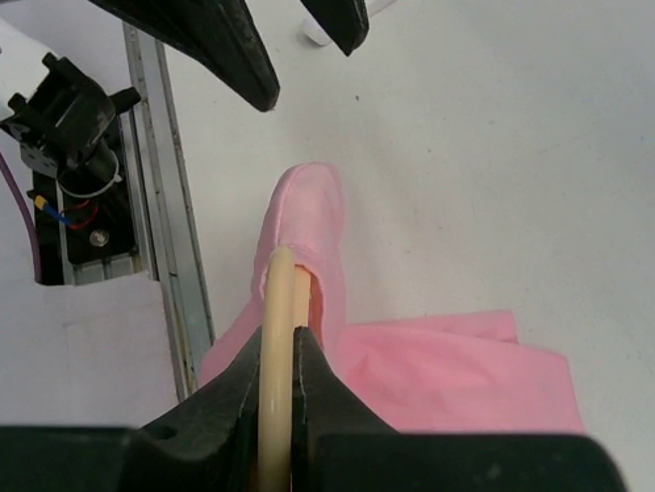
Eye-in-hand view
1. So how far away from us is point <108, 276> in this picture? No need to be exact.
51 centimeters.
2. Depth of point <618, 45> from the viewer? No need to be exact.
64 centimeters.
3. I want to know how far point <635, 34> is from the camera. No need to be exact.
65 centimeters.
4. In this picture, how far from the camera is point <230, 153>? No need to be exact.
57 centimeters.
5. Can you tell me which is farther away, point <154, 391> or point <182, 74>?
Point <182, 74>.
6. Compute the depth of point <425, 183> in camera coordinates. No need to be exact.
56 centimeters.
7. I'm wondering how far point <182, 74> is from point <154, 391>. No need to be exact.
38 centimeters.
